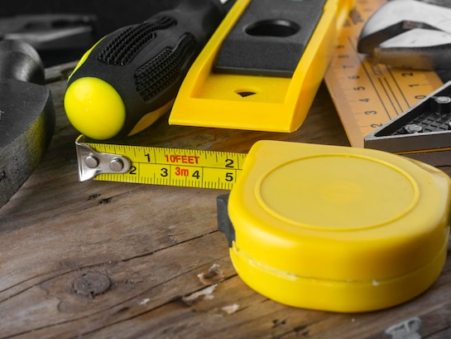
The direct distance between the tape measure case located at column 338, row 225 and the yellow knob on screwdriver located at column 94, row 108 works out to 4 in.
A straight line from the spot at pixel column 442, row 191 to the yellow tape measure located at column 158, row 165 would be 4 in long.
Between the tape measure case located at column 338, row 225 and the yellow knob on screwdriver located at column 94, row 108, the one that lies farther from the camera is the yellow knob on screwdriver.
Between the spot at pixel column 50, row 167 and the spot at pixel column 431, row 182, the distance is 5 in.
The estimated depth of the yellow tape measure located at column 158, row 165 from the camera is 15 in.
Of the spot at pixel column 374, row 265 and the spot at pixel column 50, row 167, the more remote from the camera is the spot at pixel column 50, row 167.
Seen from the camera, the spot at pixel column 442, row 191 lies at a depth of 13 in.
